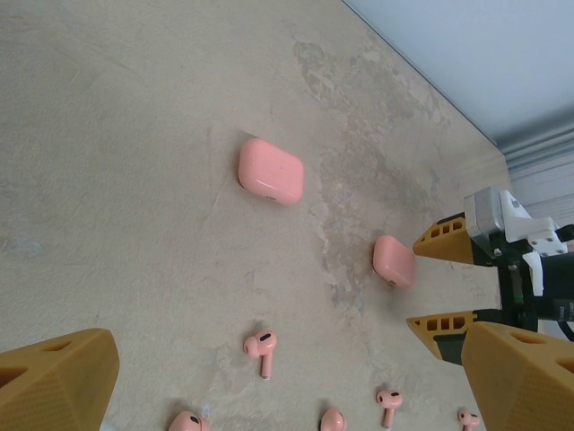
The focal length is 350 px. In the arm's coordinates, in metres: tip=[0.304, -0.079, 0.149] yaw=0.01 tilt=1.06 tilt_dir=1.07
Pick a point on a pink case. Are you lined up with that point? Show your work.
Pink case: pixel (272, 172)
Going straight down, the gripper lands at: (121, 352)
Gap right in the picture ≈ 0.080 m
Gap up in the picture ≈ 0.131 m
Picture right, in the arm's axes = (cos(yaw), sin(yaw)) = (cos(0.01), sin(0.01)) = (1.000, 0.010)
Picture up, in the arm's axes = (-sin(yaw), cos(yaw)) = (-0.010, 1.000)
Move = gap right × picture right + gap up × picture up = 0.080 × (1.000, 0.010) + 0.131 × (-0.010, 1.000) = (0.079, 0.132) m
New position = tip + move = (0.304, -0.079) + (0.079, 0.132) = (0.383, 0.053) m
Length of the move = √(0.079² + 0.132²) = 0.154 m
Lined up (within 0.02 m)? 0.154 ≥ 0.02, so no
